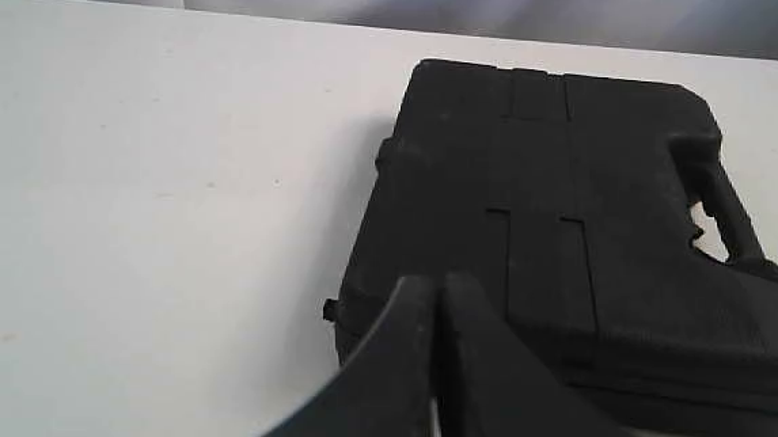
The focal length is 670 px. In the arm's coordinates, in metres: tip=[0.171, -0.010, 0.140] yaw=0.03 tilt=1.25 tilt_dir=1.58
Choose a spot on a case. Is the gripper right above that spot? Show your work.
Case: pixel (585, 227)
Where the gripper would land: below the picture
Gap right in the picture ≈ 0.086 m
Gap up in the picture ≈ 0.172 m
Picture right, in the arm's axes = (cos(yaw), sin(yaw)) = (cos(0.03), sin(0.03)) = (1.000, 0.030)
Picture up, in the arm's axes = (-sin(yaw), cos(yaw)) = (-0.030, 1.000)
Move = gap right · picture right + gap up · picture up = 0.086 · (1.000, 0.030) + 0.172 · (-0.030, 1.000) = (0.081, 0.175) m
Goal = tip + move = (0.171, -0.010) + (0.081, 0.175) = (0.252, 0.165) m
Distance to move = √(0.081² + 0.175²) = 0.193 m
Lined up (within 0.02 m)? 0.193 ≥ 0.02, so no
